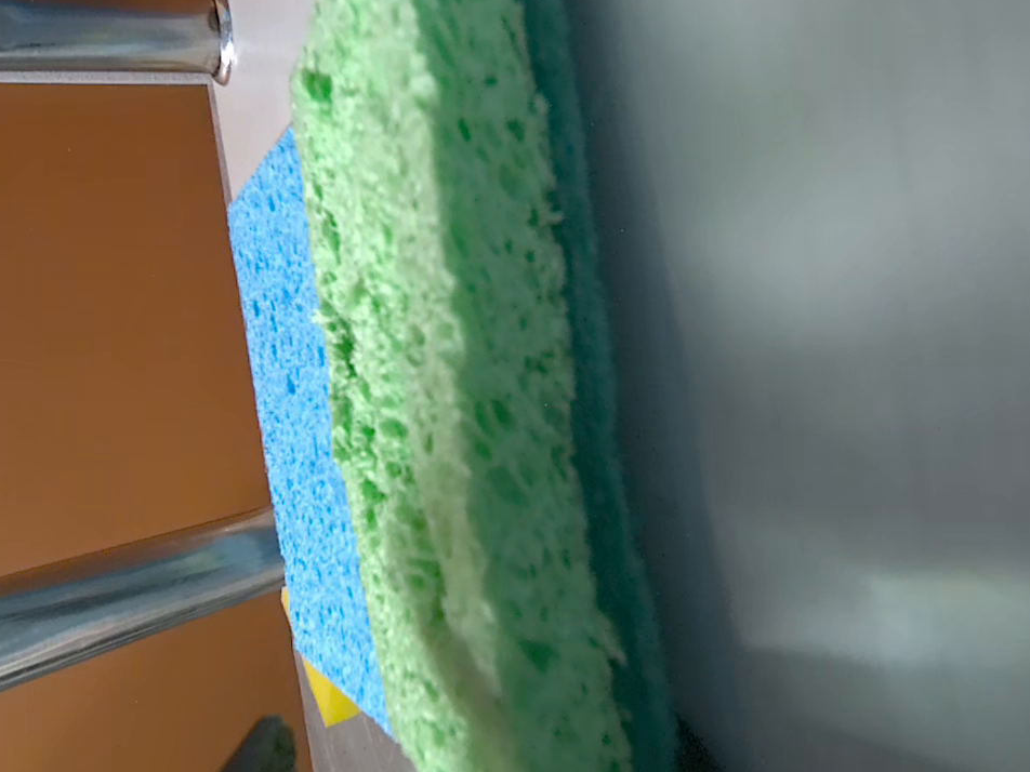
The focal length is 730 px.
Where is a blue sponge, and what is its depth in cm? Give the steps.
Pixel: (272, 234)
Endpoints: (260, 166), (342, 690)
Span in the image = sqrt((342 - 260)^2 + (690 - 166)^2) = 530 px
Real span: about 12.1 cm
Distance = focal length * real span / span in the image = 730 * 12.1 / 530 = 16.7 cm
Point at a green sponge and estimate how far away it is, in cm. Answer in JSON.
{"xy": [510, 612], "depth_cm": 7.5}
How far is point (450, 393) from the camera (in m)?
0.077
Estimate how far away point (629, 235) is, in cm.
8.9
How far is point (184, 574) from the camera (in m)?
0.217
